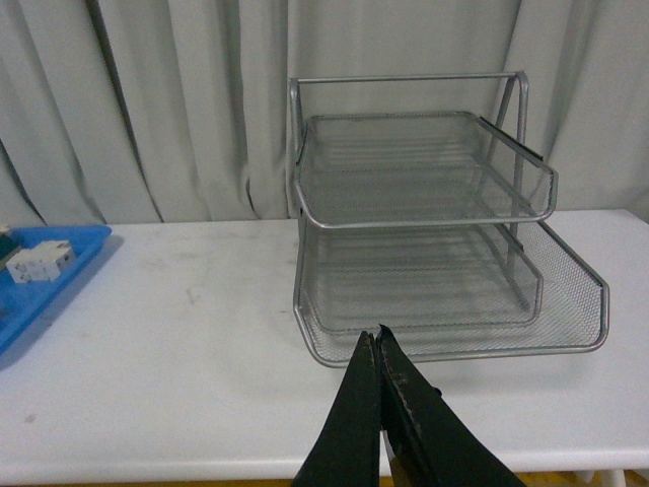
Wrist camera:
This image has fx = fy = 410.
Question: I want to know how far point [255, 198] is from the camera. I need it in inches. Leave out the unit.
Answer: 27.9

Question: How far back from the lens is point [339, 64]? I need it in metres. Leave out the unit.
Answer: 0.596

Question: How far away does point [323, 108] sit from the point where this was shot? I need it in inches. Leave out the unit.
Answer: 24.8

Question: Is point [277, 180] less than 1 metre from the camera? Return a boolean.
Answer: true

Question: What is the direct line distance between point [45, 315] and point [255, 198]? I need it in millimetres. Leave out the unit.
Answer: 353

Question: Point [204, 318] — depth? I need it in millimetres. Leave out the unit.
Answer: 521

